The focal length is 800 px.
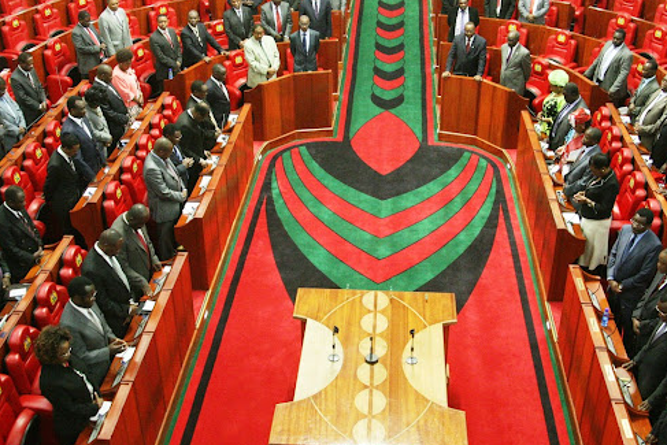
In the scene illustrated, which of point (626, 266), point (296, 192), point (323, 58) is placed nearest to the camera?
point (626, 266)

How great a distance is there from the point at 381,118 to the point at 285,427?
18.2 ft

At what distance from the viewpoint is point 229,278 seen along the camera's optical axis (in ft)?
21.2

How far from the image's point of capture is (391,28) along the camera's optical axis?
1154 cm

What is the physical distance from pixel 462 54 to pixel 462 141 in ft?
3.08

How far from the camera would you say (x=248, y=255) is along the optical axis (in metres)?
6.75

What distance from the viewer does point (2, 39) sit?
30.3ft

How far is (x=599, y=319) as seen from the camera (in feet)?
16.0

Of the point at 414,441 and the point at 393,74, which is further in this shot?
the point at 393,74

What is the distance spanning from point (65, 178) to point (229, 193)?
1.39 metres

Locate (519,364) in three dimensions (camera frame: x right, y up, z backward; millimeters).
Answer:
(1300, -993, -5520)

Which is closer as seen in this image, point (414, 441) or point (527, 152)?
point (414, 441)

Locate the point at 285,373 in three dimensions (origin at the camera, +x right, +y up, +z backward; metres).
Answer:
(-0.33, -1.03, -5.44)

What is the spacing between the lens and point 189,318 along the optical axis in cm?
559

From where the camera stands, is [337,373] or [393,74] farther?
[393,74]

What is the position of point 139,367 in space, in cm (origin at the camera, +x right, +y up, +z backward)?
(-107, -80, -443)

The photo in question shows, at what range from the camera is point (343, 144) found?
861 centimetres

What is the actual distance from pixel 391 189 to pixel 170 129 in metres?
2.35

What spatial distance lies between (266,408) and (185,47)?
15.6ft

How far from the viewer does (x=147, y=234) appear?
5.85 metres

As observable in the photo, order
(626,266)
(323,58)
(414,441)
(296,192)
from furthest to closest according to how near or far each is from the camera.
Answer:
(323,58)
(296,192)
(626,266)
(414,441)

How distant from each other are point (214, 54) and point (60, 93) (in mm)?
1810

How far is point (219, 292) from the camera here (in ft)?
20.7
